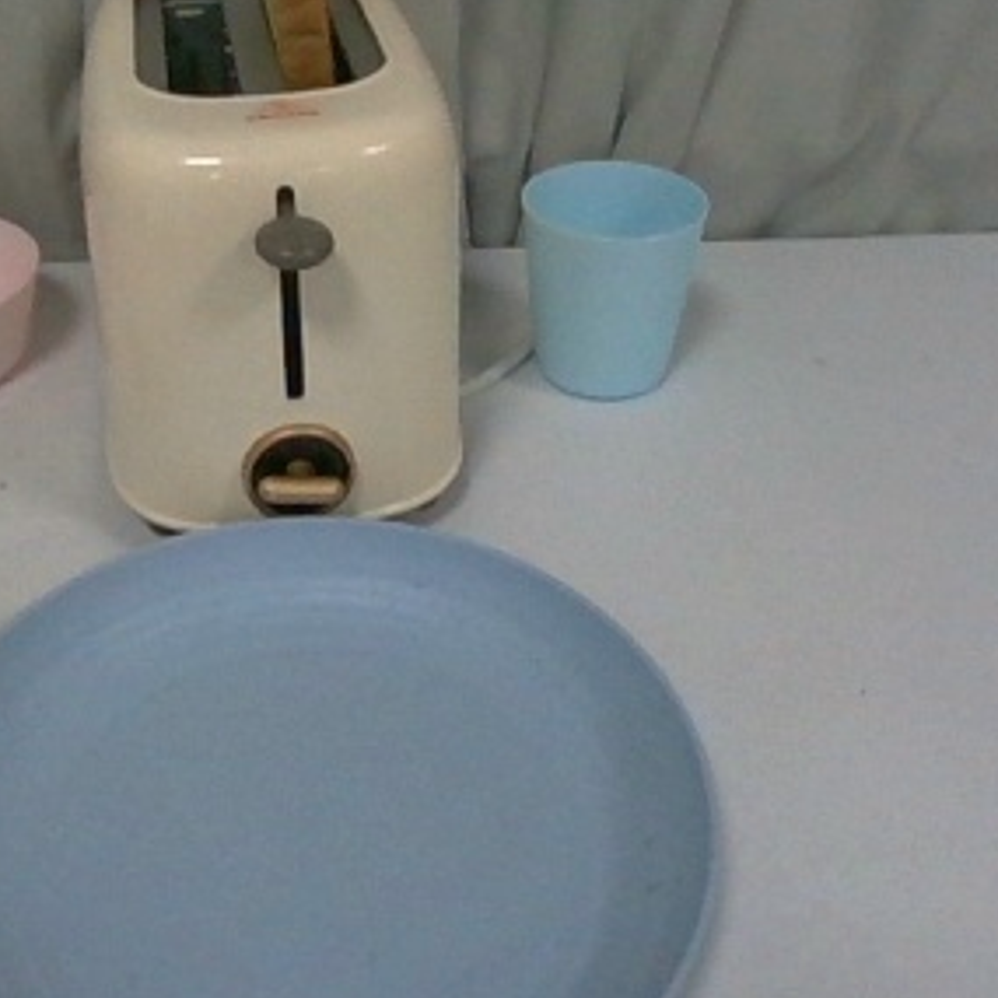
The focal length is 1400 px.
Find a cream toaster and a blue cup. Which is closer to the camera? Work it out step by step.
Cream toaster: pixel (274, 232), depth ≈ 42.6 cm
Blue cup: pixel (625, 257), depth ≈ 56.0 cm
Compare the depths: 42.6 < 56.0
Closer: cream toaster
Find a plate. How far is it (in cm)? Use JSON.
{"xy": [306, 835], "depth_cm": 39.9}
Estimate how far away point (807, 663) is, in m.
0.462
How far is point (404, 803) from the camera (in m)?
0.408
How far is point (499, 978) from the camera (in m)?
0.358
